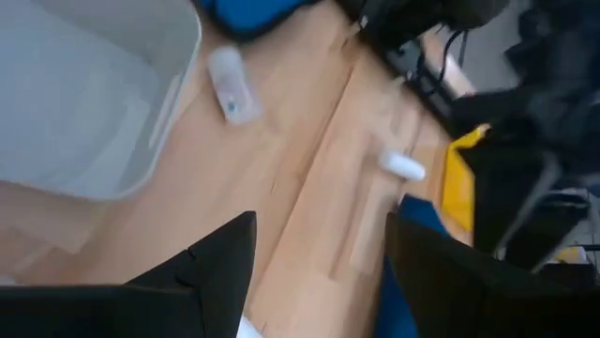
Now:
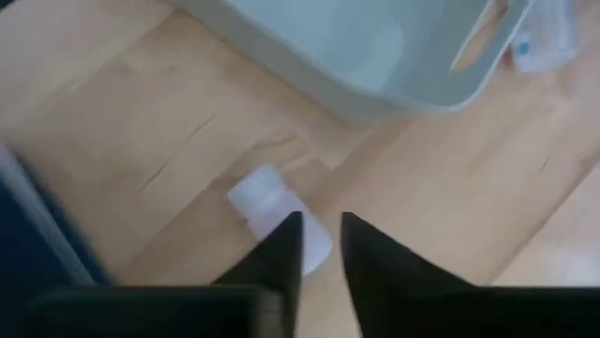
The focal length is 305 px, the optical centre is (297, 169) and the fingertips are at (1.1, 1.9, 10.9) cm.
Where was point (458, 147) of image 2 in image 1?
[201, 191]
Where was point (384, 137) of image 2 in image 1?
[128, 204]
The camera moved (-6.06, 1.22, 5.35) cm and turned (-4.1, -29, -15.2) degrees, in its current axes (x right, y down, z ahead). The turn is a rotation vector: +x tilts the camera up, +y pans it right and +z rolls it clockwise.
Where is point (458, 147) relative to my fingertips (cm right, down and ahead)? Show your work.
Match in image 1: (201, 191)
Lens distortion: small
Without the rotation = (201, 191) rotated by (4.1, 29, 15.2) degrees = (358, 164)
Parallax in x = 358 - 458 = -100 px
Pixels from centre = 358 - 297 = 61 px
Depth = (focal length × move right - pixels from centre × move ahead) / parallax = (305 × (-6.06) - 61 × 5.35) / (-100) = (-1848.3 - 326.35) / (-100) = -2174.65 / (-100) = 21.7 cm
Right of the camera = (x - centre x) × depth / focal length = (458 - 297) × 21.7 / 305 = 11.5 cm
Down from the camera = (y - centre y) × depth / focal length = (147 - 169) × 21.7 / 305 = -1.6 cm
From the fingertips = (right, down, depth) - fingertips = (11.5, -1.6, 21.7) - (1.1, 1.9, 10.9) = (10.4, -3.5, 10.8) cm
Between the fingers? no
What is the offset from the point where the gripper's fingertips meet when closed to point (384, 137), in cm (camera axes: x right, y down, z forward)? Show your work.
Match in image 1: (128, 204)
Lens distortion: small
Without the rotation = (128, 204) rotated by (4.1, 29, 15.2) degrees = (296, 158)
Parallax in x = 296 - 384 = -88 px
Pixels from centre = 296 - 297 = -1 px
Depth = (focal length × move right - pixels from centre × move ahead) / parallax = (305 × (-6.06) - (-1) × 5.35) / (-88) = (-1848.3 - (-5.35)) / (-88) = -1842.95 / (-88) = 20.9 cm
Right of the camera = (x - centre x) × depth / focal length = (384 - 297) × 20.9 / 305 = 6.0 cm
Down from the camera = (y - centre y) × depth / focal length = (137 - 169) × 20.9 / 305 = -2.2 cm
From the fingertips = (right, down, depth) - fingertips = (6.0, -2.2, 20.9) - (1.1, 1.9, 10.9) = (4.9, -4.1, 10.0) cm
Between the fingers? no
